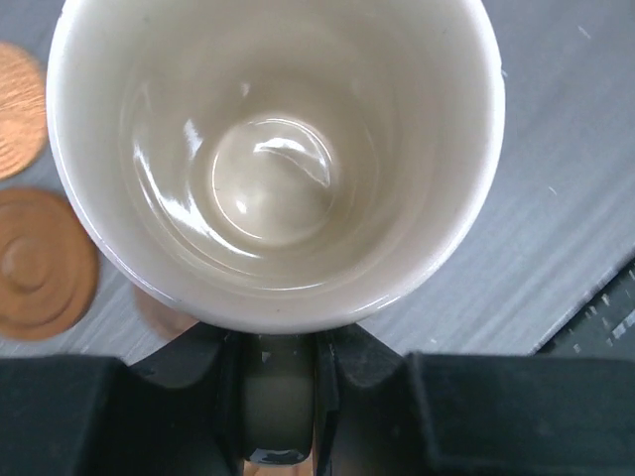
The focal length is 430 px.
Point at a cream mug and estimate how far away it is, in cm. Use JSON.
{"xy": [188, 86], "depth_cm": 12.1}
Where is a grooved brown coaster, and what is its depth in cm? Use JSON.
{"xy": [27, 258], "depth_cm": 30.1}
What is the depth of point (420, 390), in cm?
3.4
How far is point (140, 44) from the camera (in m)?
0.097
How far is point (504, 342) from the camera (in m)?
0.261
